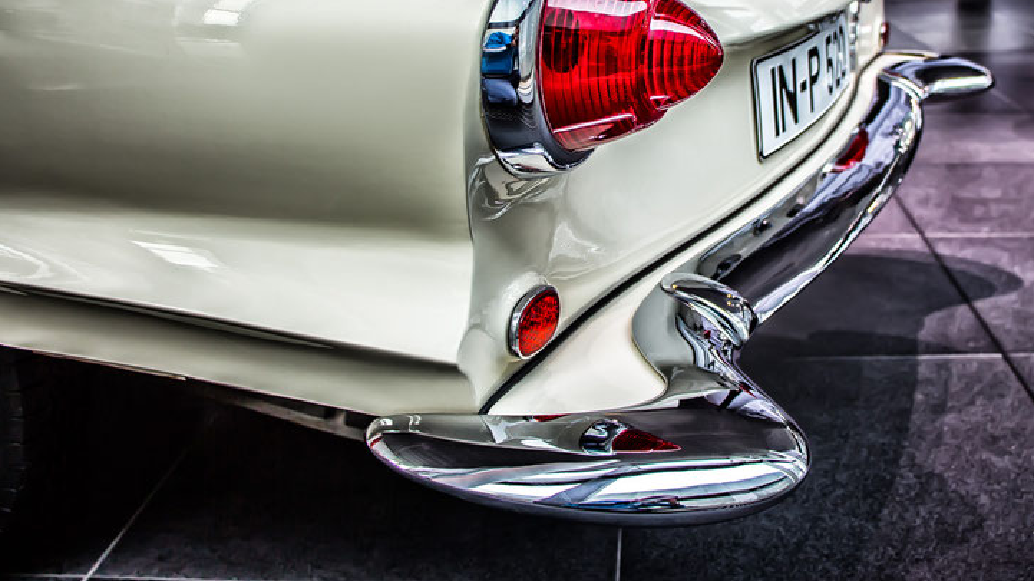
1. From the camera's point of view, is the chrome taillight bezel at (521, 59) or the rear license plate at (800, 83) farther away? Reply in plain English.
Of the rear license plate at (800, 83) and the chrome taillight bezel at (521, 59), the one farther from the camera is the rear license plate.
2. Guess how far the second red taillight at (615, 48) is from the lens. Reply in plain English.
The range from the camera to the second red taillight at (615, 48) is 139.6 centimetres.
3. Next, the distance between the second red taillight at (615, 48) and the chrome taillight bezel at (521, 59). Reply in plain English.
The distance separating the second red taillight at (615, 48) and the chrome taillight bezel at (521, 59) is roughly 8.8 centimetres.
